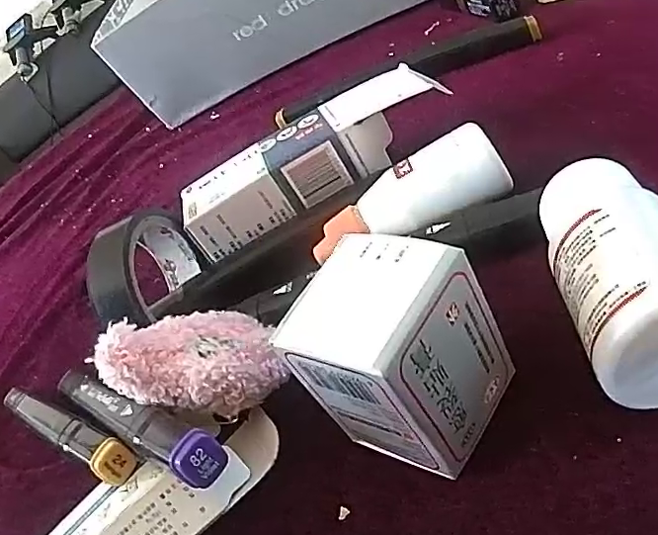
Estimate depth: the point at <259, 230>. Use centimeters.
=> 24 cm
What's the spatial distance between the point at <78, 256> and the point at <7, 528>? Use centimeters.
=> 20 cm
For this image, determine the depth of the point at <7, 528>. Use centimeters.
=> 22 cm
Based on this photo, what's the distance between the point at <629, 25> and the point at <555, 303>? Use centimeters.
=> 18 cm
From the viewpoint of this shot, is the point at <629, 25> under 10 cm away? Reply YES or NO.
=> NO
